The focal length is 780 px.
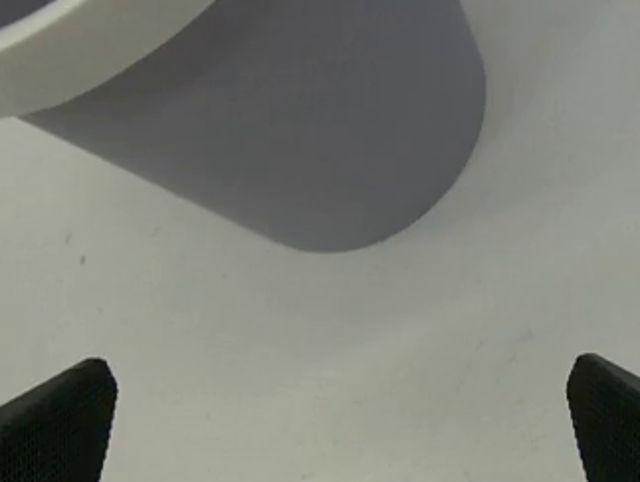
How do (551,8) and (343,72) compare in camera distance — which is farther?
(551,8)

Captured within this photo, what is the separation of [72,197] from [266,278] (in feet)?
0.664

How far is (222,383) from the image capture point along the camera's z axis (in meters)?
0.503

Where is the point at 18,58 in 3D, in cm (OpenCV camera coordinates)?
(-9.7, -5.9, 25.5)

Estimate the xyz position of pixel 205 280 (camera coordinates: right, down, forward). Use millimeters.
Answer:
(-79, 27, 538)

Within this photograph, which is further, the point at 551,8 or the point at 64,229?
the point at 64,229

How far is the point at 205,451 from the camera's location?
0.493 m

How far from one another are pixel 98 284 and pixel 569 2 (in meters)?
0.379

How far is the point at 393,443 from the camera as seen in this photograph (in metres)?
0.439

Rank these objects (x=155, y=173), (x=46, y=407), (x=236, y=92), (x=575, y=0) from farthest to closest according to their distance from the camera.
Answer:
(x=575, y=0)
(x=155, y=173)
(x=236, y=92)
(x=46, y=407)

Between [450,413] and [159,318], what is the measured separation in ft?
0.726

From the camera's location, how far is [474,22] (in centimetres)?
50.8

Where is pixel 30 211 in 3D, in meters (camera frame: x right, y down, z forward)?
(-0.234, -0.024, 0.641)

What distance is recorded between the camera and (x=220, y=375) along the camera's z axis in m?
0.506

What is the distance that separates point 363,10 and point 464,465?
9.57 inches

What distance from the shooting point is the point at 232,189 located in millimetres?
382

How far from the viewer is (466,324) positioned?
44.2 centimetres

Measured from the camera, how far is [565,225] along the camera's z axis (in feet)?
1.427

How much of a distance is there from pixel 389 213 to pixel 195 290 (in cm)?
15.9

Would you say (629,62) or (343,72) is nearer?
(343,72)

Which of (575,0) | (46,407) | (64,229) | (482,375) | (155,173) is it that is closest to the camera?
(46,407)

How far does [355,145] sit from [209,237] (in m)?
0.199

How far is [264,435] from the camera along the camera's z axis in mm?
477
